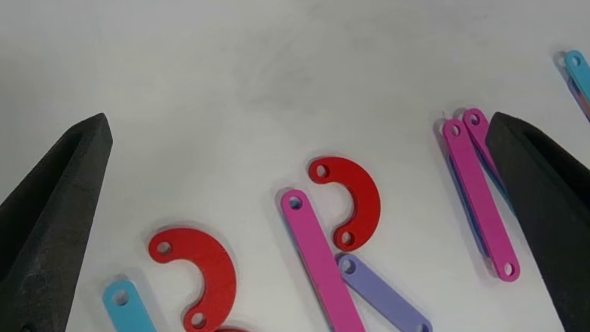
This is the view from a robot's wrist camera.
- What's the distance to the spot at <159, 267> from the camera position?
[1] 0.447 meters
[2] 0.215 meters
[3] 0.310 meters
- 3
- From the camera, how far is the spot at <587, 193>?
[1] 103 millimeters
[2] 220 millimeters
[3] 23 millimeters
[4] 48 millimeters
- 1
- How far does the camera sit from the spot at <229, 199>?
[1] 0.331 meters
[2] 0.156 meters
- 1
